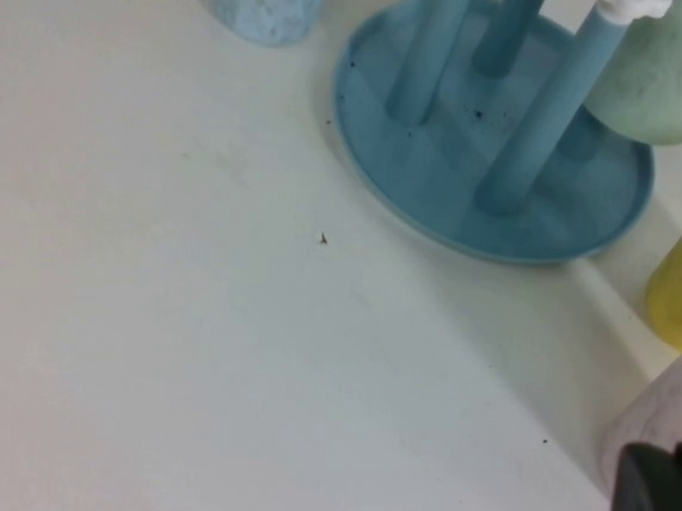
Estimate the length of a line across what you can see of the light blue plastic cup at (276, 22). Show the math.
Actual size ~ 4.8 cm
Edges: (222, 22), (314, 22)
Apparent size = 314 - 222 = 92 px
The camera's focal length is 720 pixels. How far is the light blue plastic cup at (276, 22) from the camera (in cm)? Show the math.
Depth = focal length * actual size / apparent size = 720 * 4.8 / 92 = 37.6 cm
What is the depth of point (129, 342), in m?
0.29
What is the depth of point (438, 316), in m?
0.33
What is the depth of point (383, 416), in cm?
30.3
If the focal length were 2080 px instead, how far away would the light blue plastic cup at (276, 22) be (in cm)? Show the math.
Depth = focal length * actual size / apparent size = 2080 * 4.8 / 92 = 108.5 cm
